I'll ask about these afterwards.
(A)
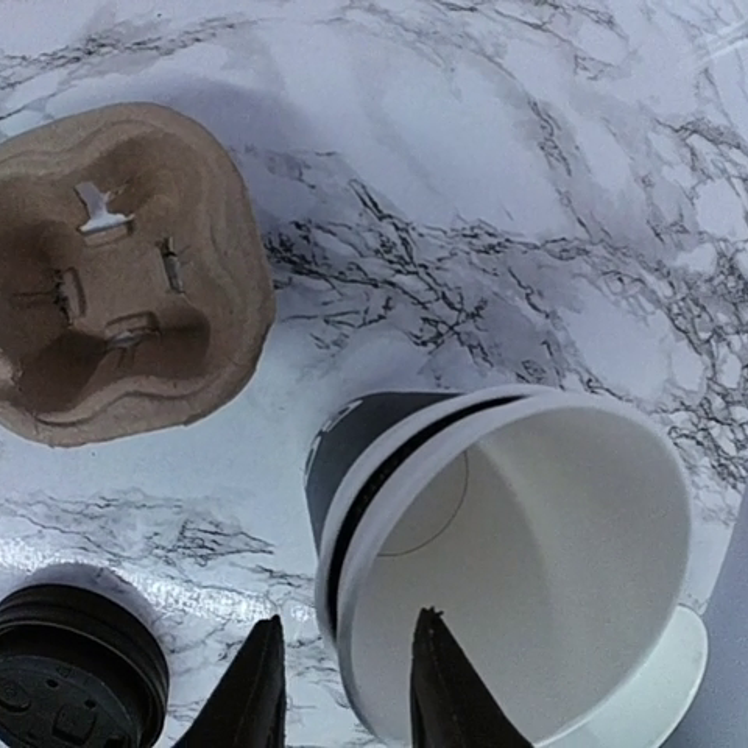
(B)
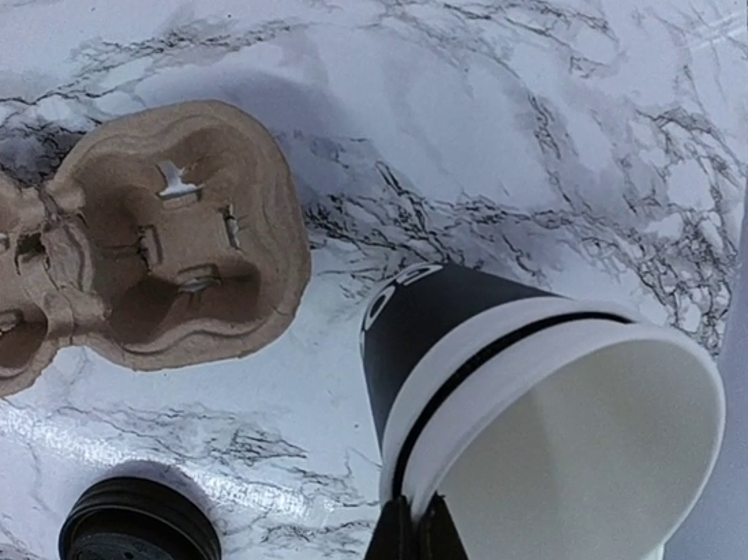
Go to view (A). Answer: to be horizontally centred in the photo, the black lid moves right.
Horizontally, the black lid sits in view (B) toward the left.
